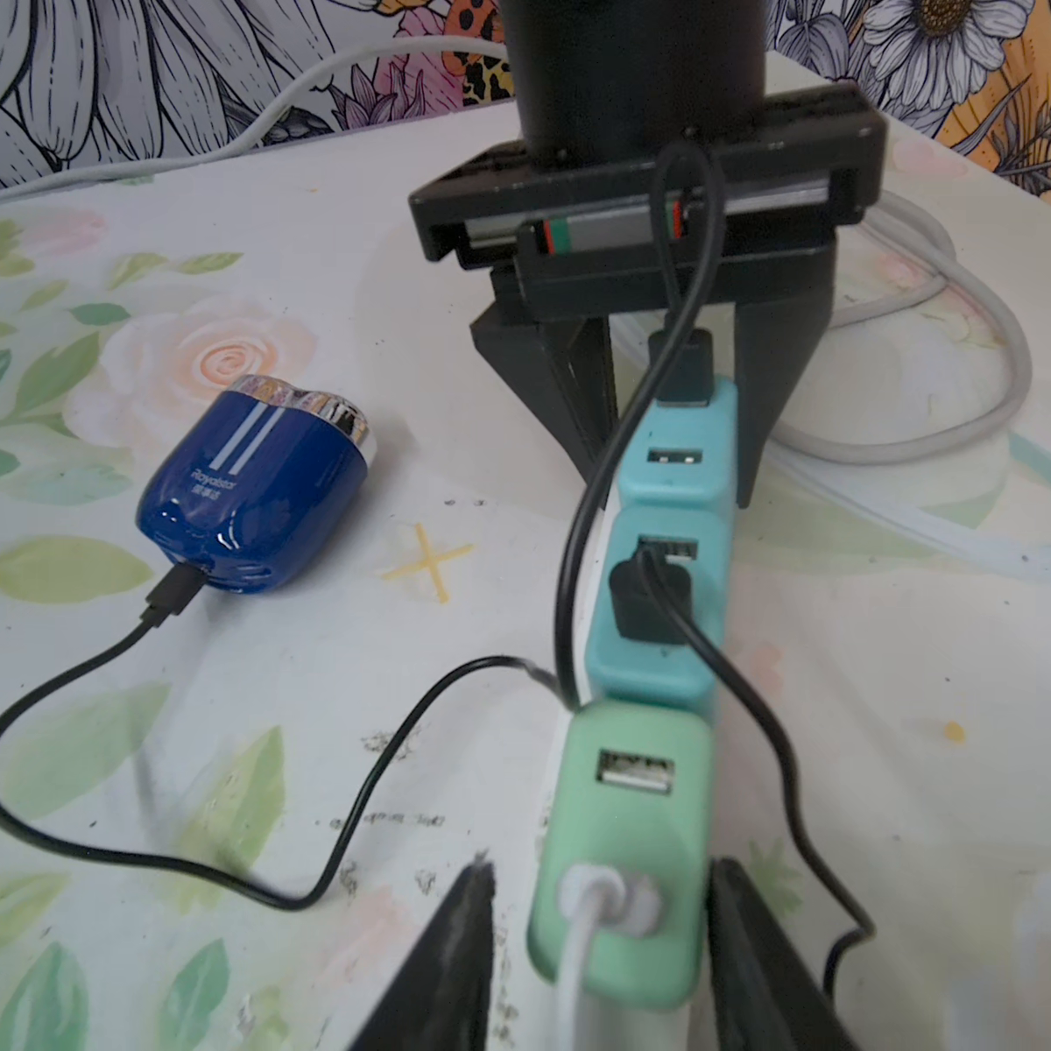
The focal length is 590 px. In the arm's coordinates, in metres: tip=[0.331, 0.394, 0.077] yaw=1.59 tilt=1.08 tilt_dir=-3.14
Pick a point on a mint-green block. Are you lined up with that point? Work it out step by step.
Mint-green block: at (631, 819)
Spot straight below the gripper: (604, 886)
Offset right in the picture ≈ 0.004 m
Offset up in the picture ≈ 0.007 m
Picture right, in the arm's axes = (cos(yaw), sin(yaw)) = (cos(1.59), sin(1.59)) = (-0.019, 1.000)
Picture up, in the arm's axes = (-sin(yaw), cos(yaw)) = (-1.000, -0.019)
Move = offset right × picture right + offset up × picture up = 0.004 × (-0.019, 1.000) + 0.007 × (-1.000, -0.019) = (-0.007, 0.004) m
Target = tip + move = (0.331, 0.394) + (-0.007, 0.004) = (0.324, 0.398) m
Distance to move = √((-0.007)² + 0.004²) = 0.008 m
Lined up (within 0.02 m)? 0.008 < 0.02, so yes
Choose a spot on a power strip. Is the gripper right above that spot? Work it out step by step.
Power strip: at (655, 673)
Spot straight below the gripper: (604, 886)
Offset right in the picture ≈ 0.009 m
Offset up in the picture ≈ 0.030 m
Picture right, in the arm's axes = (cos(yaw), sin(yaw)) = (cos(1.59), sin(1.59)) = (-0.019, 1.000)
Picture up, in the arm's axes = (-sin(yaw), cos(yaw)) = (-1.000, -0.019)
Move = offset right × picture right + offset up × picture up = 0.009 × (-0.019, 1.000) + 0.030 × (-1.000, -0.019) = (-0.030, 0.008) m
Target = tip + move = (0.331, 0.394) + (-0.030, 0.008) = (0.301, 0.402) m
Distance to move = √((-0.030)² + 0.008²) = 0.031 m
Lined up (within 0.02 m)? 0.031 ≥ 0.02, so no
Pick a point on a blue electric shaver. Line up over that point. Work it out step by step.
Blue electric shaver: at (257, 495)
Spot straight below the gripper: (604, 886)
Offset right in the picture ≈ -0.105 m
Offset up in the picture ≈ 0.102 m
Picture right, in the arm's axes = (cos(yaw), sin(yaw)) = (cos(1.59), sin(1.59)) = (-0.019, 1.000)
Picture up, in the arm's axes = (-sin(yaw), cos(yaw)) = (-1.000, -0.019)
Move = offset right × picture right + offset up × picture up = -0.105 × (-0.019, 1.000) + 0.102 × (-1.000, -0.019) = (-0.100, -0.107) m
Target = tip + move = (0.331, 0.394) + (-0.100, -0.107) = (0.231, 0.287) m
Distance to move = √((-0.100)² + (-0.107)²) = 0.146 m
Already lined up (within 0.02 m)? 0.146 ≥ 0.02, so no
